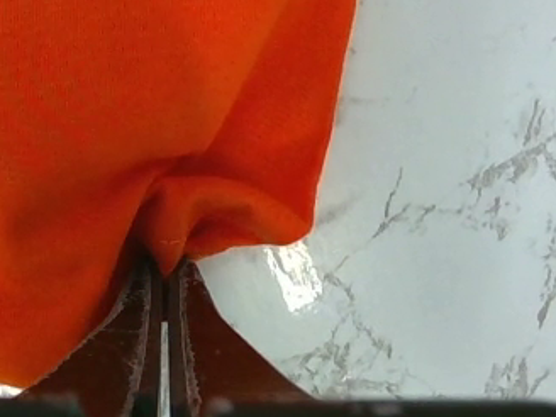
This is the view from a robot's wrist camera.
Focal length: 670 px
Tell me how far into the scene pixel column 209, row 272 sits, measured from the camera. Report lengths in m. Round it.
Seen from the camera, pixel column 209, row 272 lies at a depth of 0.15m.
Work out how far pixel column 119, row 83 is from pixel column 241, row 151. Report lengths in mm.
The distance separating pixel column 119, row 83 and pixel column 241, row 151 is roughly 31mm.
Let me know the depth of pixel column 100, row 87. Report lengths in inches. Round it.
The camera sees pixel column 100, row 87 at a depth of 5in.
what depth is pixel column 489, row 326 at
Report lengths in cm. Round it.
Measured from the camera, pixel column 489, row 326 is 17cm away.
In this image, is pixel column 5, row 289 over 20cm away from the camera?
no
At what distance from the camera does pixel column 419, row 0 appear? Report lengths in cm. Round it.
Along the camera's viewing axis, pixel column 419, row 0 is 15cm out.
